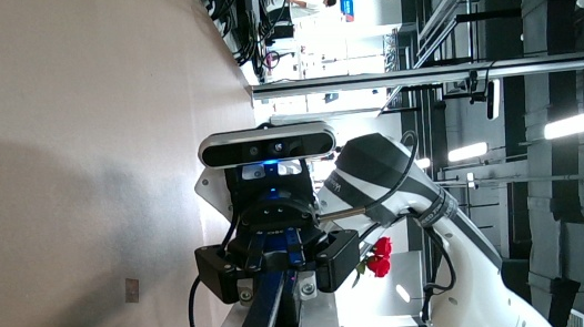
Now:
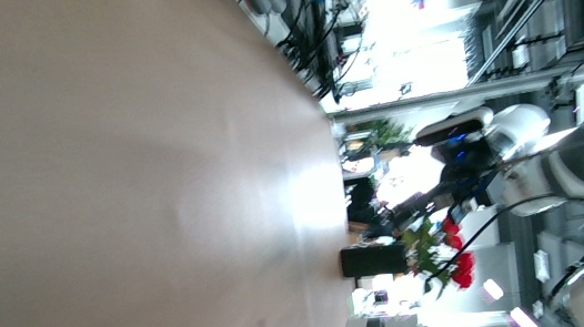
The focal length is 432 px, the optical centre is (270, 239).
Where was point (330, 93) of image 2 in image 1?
[252, 62]
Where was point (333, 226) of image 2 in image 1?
hidden
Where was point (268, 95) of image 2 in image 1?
[169, 20]
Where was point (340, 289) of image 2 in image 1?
hidden
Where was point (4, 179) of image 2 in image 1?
out of view
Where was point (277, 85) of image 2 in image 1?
[184, 18]
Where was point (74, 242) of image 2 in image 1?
out of view
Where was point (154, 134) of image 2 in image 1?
out of view
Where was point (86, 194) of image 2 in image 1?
out of view
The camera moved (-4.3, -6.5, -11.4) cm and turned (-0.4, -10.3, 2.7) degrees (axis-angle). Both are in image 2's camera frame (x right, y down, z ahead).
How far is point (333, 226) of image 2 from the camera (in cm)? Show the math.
Match in image 1: hidden, so can't triangulate
Depth ≈ 132.6 cm
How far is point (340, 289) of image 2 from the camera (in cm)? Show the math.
Match in image 1: hidden, so can't triangulate
Depth ≈ 129.5 cm
